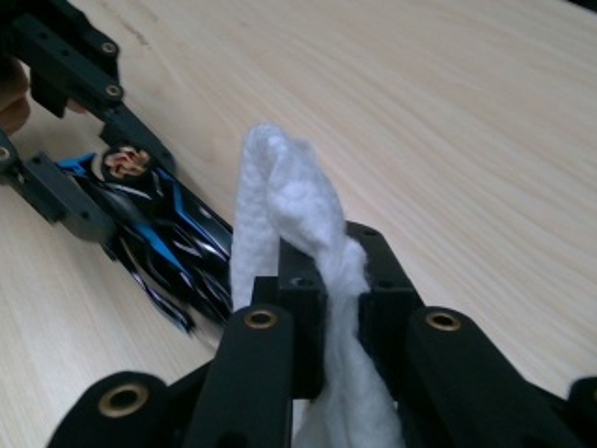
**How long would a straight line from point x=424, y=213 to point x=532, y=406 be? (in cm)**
18.8 centimetres

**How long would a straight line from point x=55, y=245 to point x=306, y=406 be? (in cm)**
19.0 centimetres

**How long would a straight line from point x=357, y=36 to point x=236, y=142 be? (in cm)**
15.6 centimetres

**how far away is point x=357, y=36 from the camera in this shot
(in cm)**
33.6 centimetres

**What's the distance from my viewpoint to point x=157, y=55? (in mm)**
317 millimetres

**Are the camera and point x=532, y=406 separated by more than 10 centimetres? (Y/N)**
N

